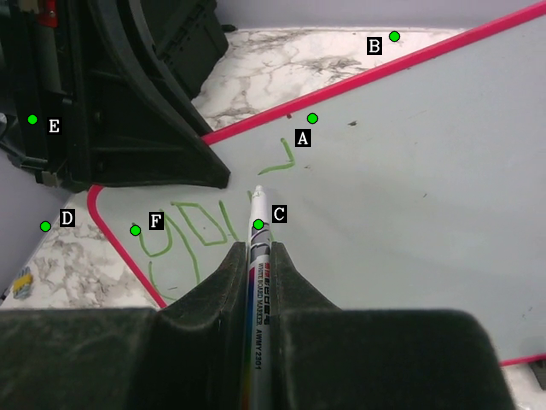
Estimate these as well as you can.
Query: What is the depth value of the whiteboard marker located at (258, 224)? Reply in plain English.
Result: That's 0.155 m.
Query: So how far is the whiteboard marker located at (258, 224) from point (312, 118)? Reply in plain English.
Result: About 0.076 m apart.
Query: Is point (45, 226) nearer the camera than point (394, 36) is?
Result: no
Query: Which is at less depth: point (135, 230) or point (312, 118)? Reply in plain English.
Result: Closer: point (312, 118)
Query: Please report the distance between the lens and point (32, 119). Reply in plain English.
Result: Close to 0.151 m.
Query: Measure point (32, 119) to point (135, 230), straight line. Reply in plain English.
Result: Straight line: 0.102 m.
